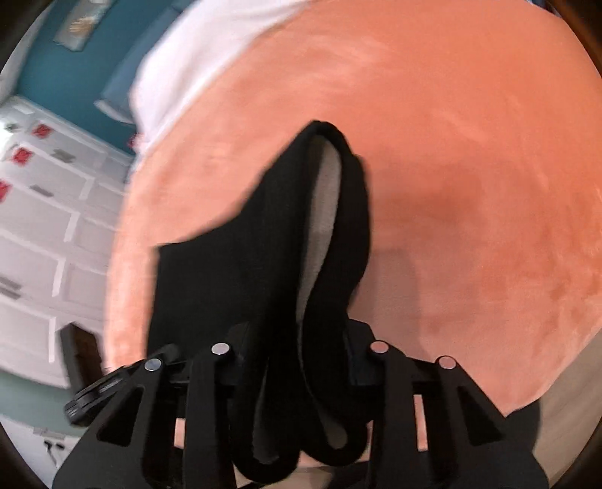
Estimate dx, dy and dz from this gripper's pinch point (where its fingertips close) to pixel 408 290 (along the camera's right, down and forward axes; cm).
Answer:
(7.9, -0.4, 2.5)

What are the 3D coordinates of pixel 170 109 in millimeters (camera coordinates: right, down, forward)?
(-643, -679, 871)

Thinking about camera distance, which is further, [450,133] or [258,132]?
[258,132]

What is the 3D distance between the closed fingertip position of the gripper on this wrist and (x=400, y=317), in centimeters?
7.8

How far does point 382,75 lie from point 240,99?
361 mm

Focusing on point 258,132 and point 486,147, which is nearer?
point 486,147

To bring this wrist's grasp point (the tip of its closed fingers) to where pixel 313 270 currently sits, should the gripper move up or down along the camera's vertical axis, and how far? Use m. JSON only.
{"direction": "up", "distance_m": 0.024}

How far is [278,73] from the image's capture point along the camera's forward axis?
405 mm

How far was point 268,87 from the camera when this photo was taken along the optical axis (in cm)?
40.1

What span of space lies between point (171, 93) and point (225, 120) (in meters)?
0.739

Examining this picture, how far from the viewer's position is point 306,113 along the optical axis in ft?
0.951

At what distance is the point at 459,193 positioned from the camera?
149mm

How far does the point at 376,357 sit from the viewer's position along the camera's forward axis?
0.073m

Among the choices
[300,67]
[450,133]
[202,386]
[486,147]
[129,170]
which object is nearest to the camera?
[202,386]

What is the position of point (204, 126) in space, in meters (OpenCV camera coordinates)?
(-0.263, -0.329, 0.538)

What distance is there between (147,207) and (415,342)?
0.777 meters

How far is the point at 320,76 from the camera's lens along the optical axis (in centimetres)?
30.8

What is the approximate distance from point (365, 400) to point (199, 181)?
455 mm

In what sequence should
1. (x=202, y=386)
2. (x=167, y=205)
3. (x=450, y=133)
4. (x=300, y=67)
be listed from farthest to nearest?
(x=167, y=205), (x=300, y=67), (x=450, y=133), (x=202, y=386)

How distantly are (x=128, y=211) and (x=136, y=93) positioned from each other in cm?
82.1

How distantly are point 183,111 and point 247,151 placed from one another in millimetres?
831

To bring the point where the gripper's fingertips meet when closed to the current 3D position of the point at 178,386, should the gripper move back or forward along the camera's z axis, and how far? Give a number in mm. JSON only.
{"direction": "back", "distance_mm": 65}

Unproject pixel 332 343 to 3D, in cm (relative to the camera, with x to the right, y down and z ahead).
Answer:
(1.4, 4.0, 8.9)

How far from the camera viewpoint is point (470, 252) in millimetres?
134

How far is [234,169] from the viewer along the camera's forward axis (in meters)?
0.344

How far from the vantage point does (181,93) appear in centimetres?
81.8

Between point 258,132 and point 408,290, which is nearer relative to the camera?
point 408,290
